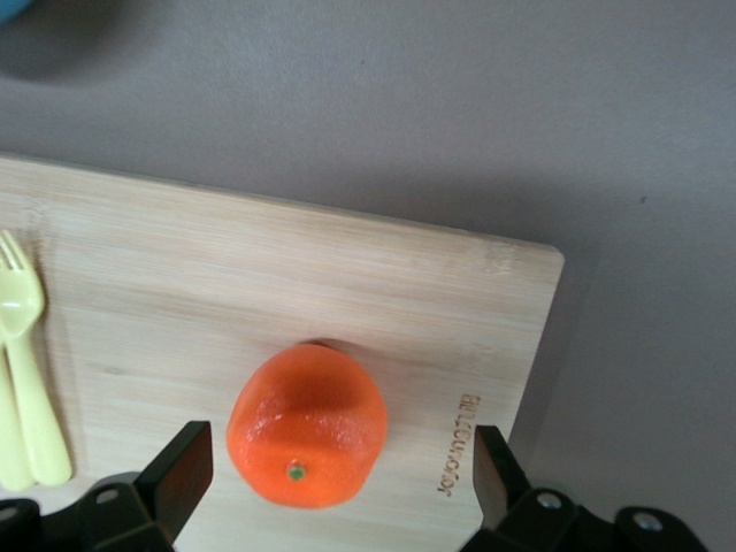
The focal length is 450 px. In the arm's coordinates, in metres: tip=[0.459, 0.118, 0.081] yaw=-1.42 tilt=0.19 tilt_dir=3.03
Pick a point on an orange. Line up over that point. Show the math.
Orange: pixel (307, 424)
Going straight down, the gripper lands at: (351, 401)
Gap right in the image ≈ -0.018 m
Gap up in the image ≈ -0.005 m
Image right, in the arm's axes = (cos(yaw), sin(yaw)) = (cos(-1.42), sin(-1.42)) = (0.150, -0.989)
Image up, in the arm's axes = (-sin(yaw), cos(yaw)) = (0.989, 0.150)
Move = gap right × image right + gap up × image up = -0.018 × (0.150, -0.989) + (-0.005) × (0.989, 0.150) = (-0.008, 0.017) m
New position = tip + move = (0.459, 0.118) + (-0.008, 0.017) = (0.451, 0.135) m
Distance to move = √((-0.008)² + 0.017²) = 0.019 m
Lined up already (within 0.02 m)? 0.019 < 0.02, so yes
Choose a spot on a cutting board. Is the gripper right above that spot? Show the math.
Cutting board: pixel (179, 284)
Going straight down, the gripper lands at: (351, 401)
Gap right in the image ≈ -0.091 m
Gap up in the image ≈ 0.043 m
Image right, in the arm's axes = (cos(yaw), sin(yaw)) = (cos(-1.42), sin(-1.42)) = (0.150, -0.989)
Image up, in the arm's axes = (-sin(yaw), cos(yaw)) = (0.989, 0.150)
Move = gap right × image right + gap up × image up = -0.091 × (0.150, -0.989) + 0.043 × (0.989, 0.150) = (0.029, 0.096) m
New position = tip + move = (0.459, 0.118) + (0.029, 0.096) = (0.488, 0.214) m
Distance to move = √(0.029² + 0.096²) = 0.100 m
Lined up (within 0.02 m)? 0.100 ≥ 0.02, so no
